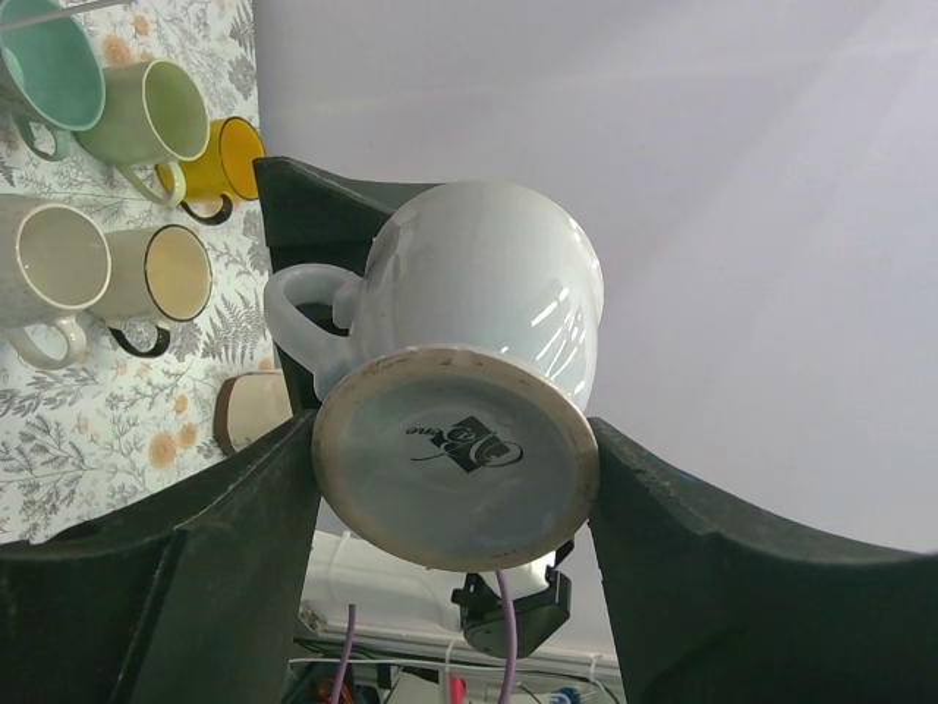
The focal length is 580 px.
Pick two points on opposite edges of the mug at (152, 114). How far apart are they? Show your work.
Actual size ~ 11.6 cm
Edge pixels: (124, 175), (176, 64)
Apparent size = sqrt((176 - 124)**2 + (175 - 64)**2) = 123 px
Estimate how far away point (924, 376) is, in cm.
67.3
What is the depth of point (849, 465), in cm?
71.2
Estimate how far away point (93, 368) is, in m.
0.534
